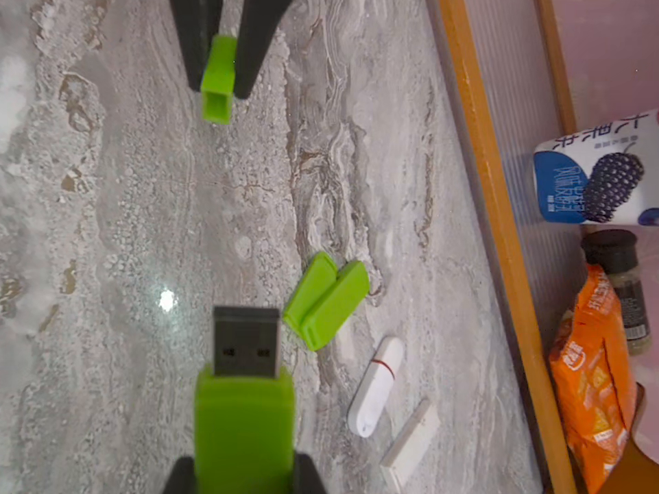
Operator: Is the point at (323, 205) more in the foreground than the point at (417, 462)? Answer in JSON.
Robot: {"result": true}
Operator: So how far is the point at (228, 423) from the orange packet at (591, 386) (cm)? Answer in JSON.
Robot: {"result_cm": 40.1}
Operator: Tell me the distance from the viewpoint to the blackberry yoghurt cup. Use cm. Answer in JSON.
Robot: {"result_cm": 37.1}
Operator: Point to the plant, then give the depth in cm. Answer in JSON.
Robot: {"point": null, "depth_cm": null}
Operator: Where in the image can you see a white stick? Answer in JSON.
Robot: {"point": [410, 444]}
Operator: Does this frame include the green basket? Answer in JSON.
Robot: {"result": false}
